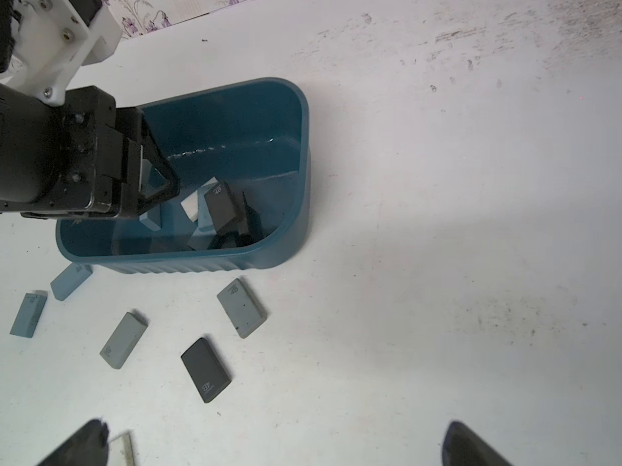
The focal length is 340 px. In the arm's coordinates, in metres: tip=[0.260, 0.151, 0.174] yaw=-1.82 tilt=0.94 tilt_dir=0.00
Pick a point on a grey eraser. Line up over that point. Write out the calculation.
Grey eraser: at (130, 329)
Going straight down, the gripper lands at: (346, 427)
Gap right in the image ≈ -0.196 m
Gap up in the image ≈ 0.076 m
Image right, in the arm's axes = (cos(yaw), sin(yaw)) = (cos(-1.82), sin(-1.82)) = (-0.247, -0.969)
Image up, in the arm's axes = (-sin(yaw), cos(yaw)) = (0.969, -0.247)
Move = gap right × image right + gap up × image up = -0.196 × (-0.247, -0.969) + 0.076 × (0.969, -0.247) = (0.122, 0.171) m
New position = tip + move = (0.260, 0.151) + (0.122, 0.171) = (0.382, 0.322) m
Length of the move = √(0.122² + 0.171²) = 0.210 m
Lined up already (within 0.02 m)? 0.210 ≥ 0.02, so no
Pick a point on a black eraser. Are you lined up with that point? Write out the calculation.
Black eraser: at (210, 378)
Going straight down, the gripper lands at: (346, 427)
Gap right in the image ≈ -0.106 m
Gap up in the image ≈ 0.032 m
Image right, in the arm's axes = (cos(yaw), sin(yaw)) = (cos(-1.82), sin(-1.82)) = (-0.247, -0.969)
Image up, in the arm's axes = (-sin(yaw), cos(yaw)) = (0.969, -0.247)
Move = gap right × image right + gap up × image up = -0.106 × (-0.247, -0.969) + 0.032 × (0.969, -0.247) = (0.057, 0.095) m
New position = tip + move = (0.260, 0.151) + (0.057, 0.095) = (0.317, 0.246) m
Length of the move = √(0.057² + 0.095²) = 0.111 m
Lined up (within 0.02 m)? 0.111 ≥ 0.02, so no
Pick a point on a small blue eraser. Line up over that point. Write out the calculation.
Small blue eraser: at (30, 310)
Going straight down, the gripper lands at: (346, 427)
Gap right in the image ≈ -0.335 m
Gap up in the image ≈ 0.105 m
Image right, in the arm's axes = (cos(yaw), sin(yaw)) = (cos(-1.82), sin(-1.82)) = (-0.247, -0.969)
Image up, in the arm's axes = (-sin(yaw), cos(yaw)) = (0.969, -0.247)
Move = gap right × image right + gap up × image up = -0.335 × (-0.247, -0.969) + 0.105 × (0.969, -0.247) = (0.184, 0.299) m
New position = tip + move = (0.260, 0.151) + (0.184, 0.299) = (0.444, 0.450) m
Length of the move = √(0.184² + 0.299²) = 0.351 m
Lined up already (within 0.02 m)? 0.351 ≥ 0.02, so no
